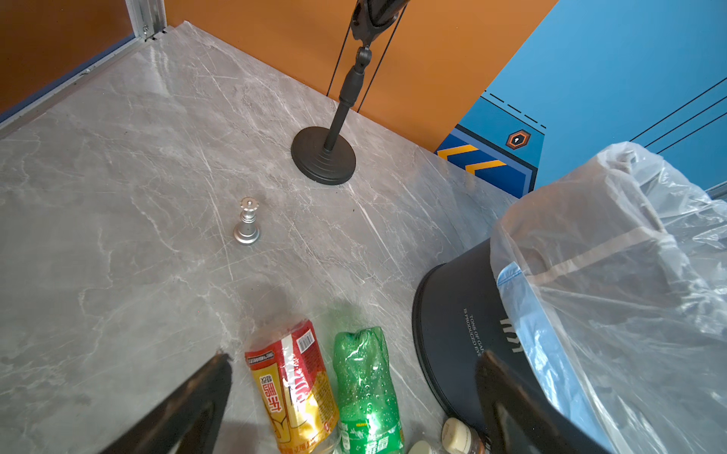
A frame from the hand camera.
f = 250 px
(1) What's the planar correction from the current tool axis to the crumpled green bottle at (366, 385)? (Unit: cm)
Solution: right by 1.3 cm; down by 15.4 cm
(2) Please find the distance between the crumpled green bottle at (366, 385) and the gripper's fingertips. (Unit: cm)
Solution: around 18.0 cm
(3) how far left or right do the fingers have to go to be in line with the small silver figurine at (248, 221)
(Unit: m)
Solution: left by 0.118 m
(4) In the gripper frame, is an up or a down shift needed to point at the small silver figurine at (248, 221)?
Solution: down
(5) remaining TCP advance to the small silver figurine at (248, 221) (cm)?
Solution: around 20.1 cm
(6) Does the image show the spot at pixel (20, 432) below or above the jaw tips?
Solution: below
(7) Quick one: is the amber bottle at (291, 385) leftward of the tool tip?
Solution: yep
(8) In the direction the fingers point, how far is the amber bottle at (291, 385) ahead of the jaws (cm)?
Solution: around 7.4 cm
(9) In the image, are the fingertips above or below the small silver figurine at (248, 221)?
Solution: below
